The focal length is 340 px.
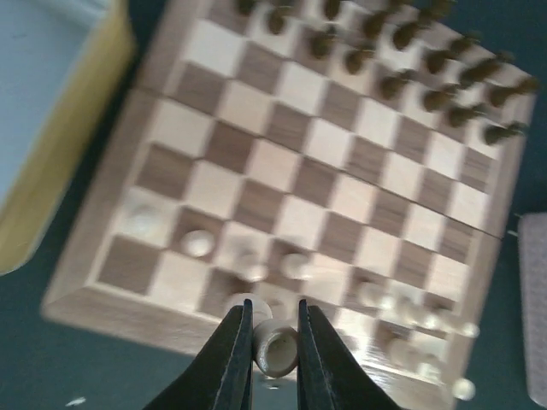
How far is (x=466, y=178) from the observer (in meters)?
0.258

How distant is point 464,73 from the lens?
10.00 inches

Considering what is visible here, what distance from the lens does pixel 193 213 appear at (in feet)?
0.680

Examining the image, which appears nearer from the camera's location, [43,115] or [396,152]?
[43,115]

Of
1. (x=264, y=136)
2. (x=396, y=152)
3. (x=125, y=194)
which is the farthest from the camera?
(x=396, y=152)

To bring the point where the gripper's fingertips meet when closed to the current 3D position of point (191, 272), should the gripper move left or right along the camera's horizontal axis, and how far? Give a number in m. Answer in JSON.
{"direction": "left", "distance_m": 0.052}

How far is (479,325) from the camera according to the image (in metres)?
0.286

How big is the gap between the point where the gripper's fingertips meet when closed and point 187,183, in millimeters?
133

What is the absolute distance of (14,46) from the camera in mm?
205

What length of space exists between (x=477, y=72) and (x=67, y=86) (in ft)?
0.873

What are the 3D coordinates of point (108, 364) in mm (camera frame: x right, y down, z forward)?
(-107, 101, 215)

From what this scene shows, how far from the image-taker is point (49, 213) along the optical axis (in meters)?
0.208

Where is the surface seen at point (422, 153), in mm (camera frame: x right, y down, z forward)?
(110, -41, 249)

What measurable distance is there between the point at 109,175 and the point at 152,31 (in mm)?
108

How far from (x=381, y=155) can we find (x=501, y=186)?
0.110 metres

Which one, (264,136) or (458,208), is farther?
(458,208)

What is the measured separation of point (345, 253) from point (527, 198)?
202 millimetres

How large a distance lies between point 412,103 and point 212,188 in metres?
0.161

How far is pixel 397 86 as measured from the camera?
0.754ft

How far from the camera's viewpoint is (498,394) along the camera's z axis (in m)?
0.288

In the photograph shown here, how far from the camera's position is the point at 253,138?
21.8cm

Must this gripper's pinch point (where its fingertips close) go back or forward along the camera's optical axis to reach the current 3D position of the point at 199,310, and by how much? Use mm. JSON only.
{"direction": "forward", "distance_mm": 111}

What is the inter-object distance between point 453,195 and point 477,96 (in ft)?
0.275

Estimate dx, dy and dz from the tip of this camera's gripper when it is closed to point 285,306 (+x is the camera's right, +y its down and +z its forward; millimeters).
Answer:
(6, 31, 124)

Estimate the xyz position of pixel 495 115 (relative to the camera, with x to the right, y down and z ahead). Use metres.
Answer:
(0.178, -0.074, 0.269)

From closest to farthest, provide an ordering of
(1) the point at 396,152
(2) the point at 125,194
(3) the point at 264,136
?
(2) the point at 125,194 → (3) the point at 264,136 → (1) the point at 396,152
